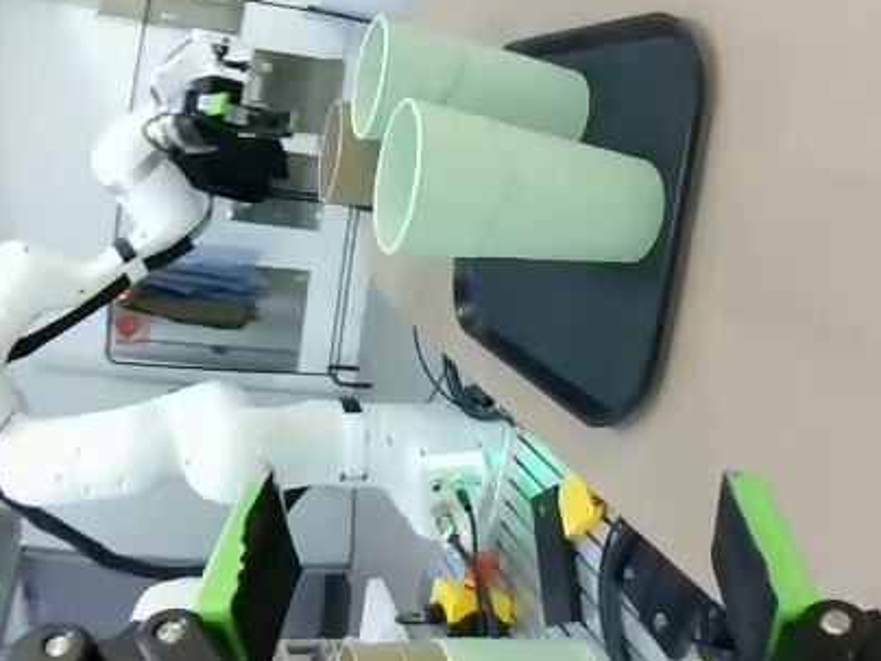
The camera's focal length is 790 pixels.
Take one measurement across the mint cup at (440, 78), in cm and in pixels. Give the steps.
Physical size ~ 16.5 cm
Opposite edges: (356, 78), (583, 78)
Size in the image = 583 - 356 = 227 px
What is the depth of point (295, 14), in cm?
405.2
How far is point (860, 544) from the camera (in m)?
0.302
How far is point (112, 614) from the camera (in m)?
4.213
